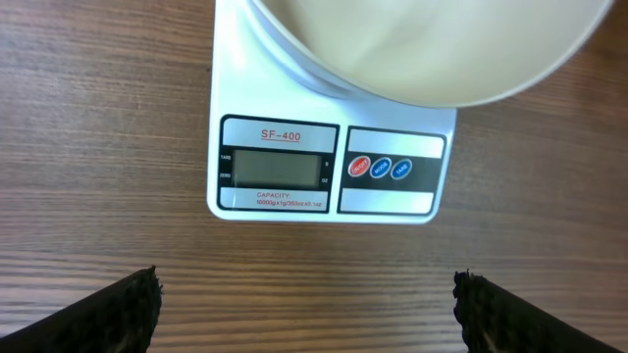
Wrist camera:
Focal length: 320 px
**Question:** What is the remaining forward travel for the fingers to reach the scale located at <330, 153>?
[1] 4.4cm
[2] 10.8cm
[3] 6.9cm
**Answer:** 2

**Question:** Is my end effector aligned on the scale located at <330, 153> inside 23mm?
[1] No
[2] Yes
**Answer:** 2

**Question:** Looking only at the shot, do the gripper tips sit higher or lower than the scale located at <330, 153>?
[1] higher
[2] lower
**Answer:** 2

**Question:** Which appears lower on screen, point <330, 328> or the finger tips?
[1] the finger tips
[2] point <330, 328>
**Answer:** 2

